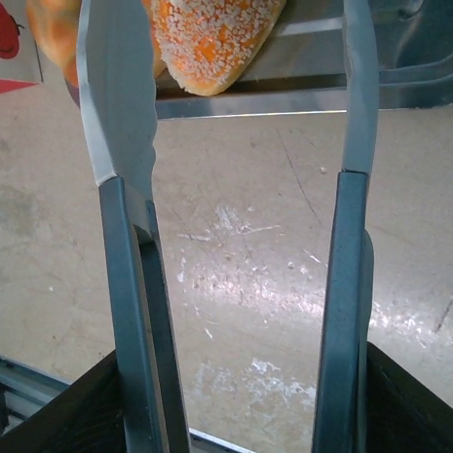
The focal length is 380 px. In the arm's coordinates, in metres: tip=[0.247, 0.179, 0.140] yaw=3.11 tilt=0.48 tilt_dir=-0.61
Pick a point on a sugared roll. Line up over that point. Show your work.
Sugared roll: at (215, 34)
Where the gripper would land: (341, 238)
Offset right in the image ≈ -0.051 m
Offset up in the image ≈ 0.101 m
Image right, in the arm's axes = (cos(yaw), sin(yaw)) = (cos(3.11), sin(3.11)) = (-1.000, 0.032)
Image up, in the arm's axes = (-sin(yaw), cos(yaw)) = (-0.032, -1.000)
Move = offset right × image right + offset up × image up = -0.051 × (-1.000, 0.032) + 0.101 × (-0.032, -1.000) = (0.048, -0.103) m
Goal = tip + move = (0.247, 0.179) + (0.048, -0.103) = (0.295, 0.076) m
Length of the move = √(0.048² + (-0.103)²) = 0.114 m
Lined up before moving (within 0.02 m)? 0.114 ≥ 0.02, so no
